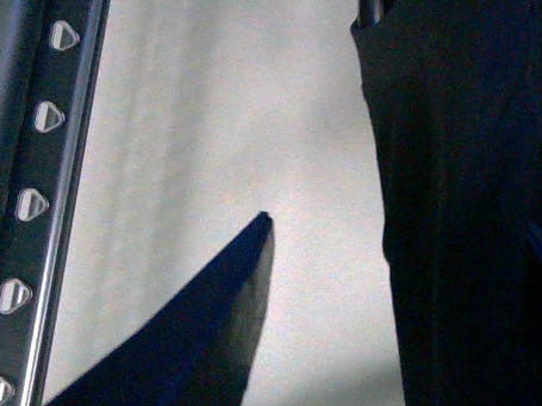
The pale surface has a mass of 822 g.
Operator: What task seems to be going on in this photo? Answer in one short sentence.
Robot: The task can't be told for sure from this dark, blurry close-up.
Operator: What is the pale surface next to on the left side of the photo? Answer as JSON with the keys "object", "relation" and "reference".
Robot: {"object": "pale surface", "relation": "next to", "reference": "dark strip with a row of light, rounded shapes"}
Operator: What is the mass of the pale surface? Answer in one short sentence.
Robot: The pale surface has a mass of 822 g.
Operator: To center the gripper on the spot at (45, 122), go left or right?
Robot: left
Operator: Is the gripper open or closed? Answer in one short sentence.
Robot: It isn't clear from this photo whether the gripper is open or closed.
